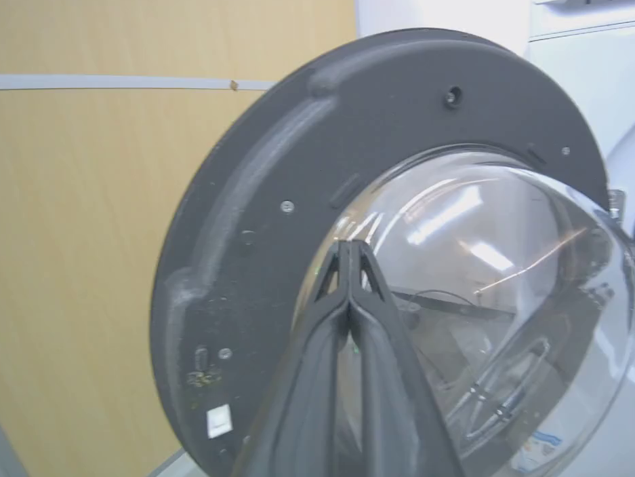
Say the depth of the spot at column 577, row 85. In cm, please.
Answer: Approx. 34.5cm
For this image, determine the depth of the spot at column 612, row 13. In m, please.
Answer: Approx. 0.306m
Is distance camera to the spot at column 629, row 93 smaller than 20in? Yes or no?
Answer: Yes
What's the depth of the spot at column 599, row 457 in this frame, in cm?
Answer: Approx. 46.3cm
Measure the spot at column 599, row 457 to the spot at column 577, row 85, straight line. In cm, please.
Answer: Approx. 56.2cm
